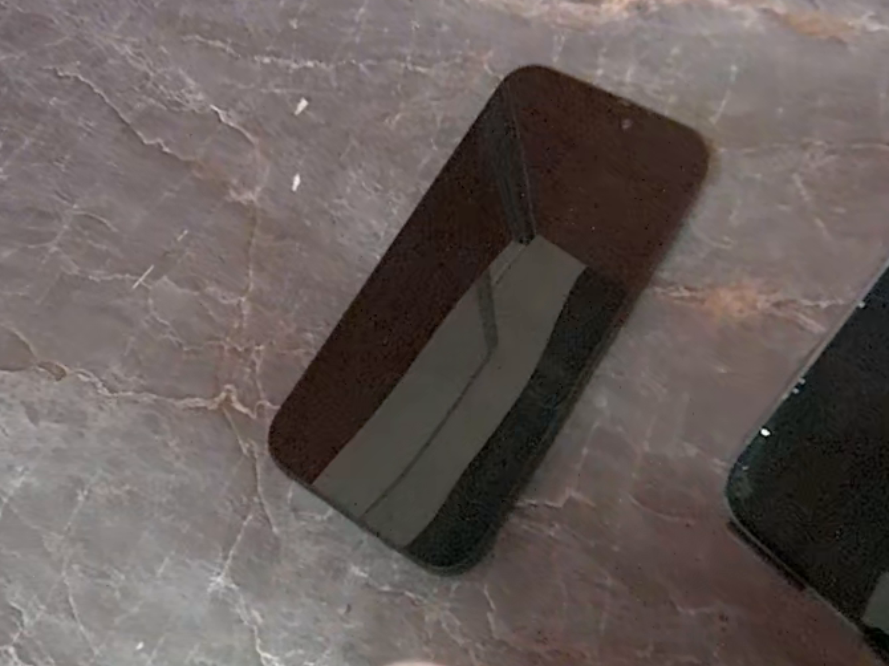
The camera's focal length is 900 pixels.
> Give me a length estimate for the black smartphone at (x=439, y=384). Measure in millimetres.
roughly 146 mm
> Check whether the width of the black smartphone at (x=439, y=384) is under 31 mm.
no
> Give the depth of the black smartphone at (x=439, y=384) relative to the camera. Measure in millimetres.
roughly 258 mm
